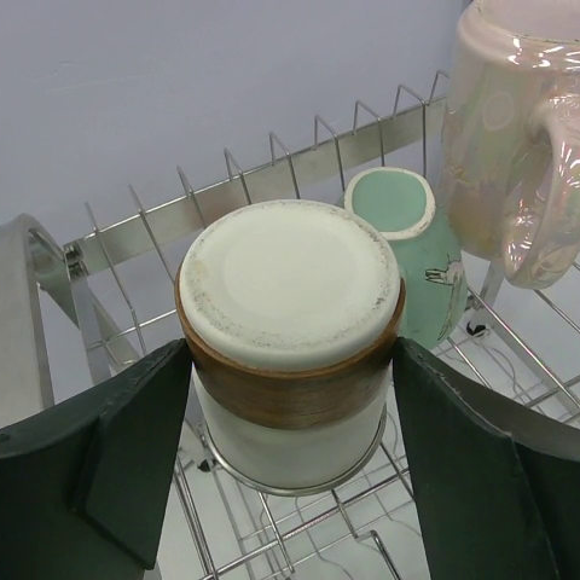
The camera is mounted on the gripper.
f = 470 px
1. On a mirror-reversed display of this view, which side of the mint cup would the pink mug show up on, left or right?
Left.
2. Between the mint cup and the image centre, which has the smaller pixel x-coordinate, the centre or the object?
The centre.
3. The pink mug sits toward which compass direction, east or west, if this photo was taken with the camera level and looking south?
West.
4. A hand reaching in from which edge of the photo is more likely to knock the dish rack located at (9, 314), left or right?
Left.
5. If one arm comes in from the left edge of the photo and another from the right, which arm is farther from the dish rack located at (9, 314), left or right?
Right.
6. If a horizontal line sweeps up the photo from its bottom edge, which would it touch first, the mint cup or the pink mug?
The mint cup.
